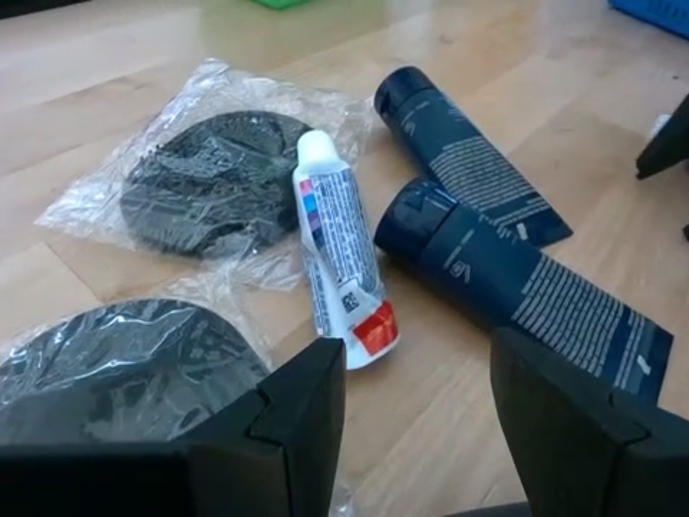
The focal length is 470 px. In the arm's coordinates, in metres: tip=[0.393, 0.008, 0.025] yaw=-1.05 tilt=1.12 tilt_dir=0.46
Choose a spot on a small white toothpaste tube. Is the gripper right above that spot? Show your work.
Small white toothpaste tube: pixel (339, 252)
Spot straight below the gripper: (395, 402)
Offset right in the image ~ -0.019 m
Offset up in the image ~ 0.037 m
Image right, in the arm's axes = (cos(yaw), sin(yaw)) = (cos(-1.05), sin(-1.05)) = (0.498, -0.867)
Image up, in the arm's axes = (-sin(yaw), cos(yaw)) = (0.867, 0.498)
Move = offset right * image right + offset up * image up = -0.019 * (0.498, -0.867) + 0.037 * (0.867, 0.498) = (0.023, 0.035) m
Goal = tip + move = (0.393, 0.008) + (0.023, 0.035) = (0.416, 0.043) m
Length of the move = sqrt(0.023**2 + 0.035**2) = 0.042 m
Lined up (within 0.02 m)? 0.042 >= 0.02, so no
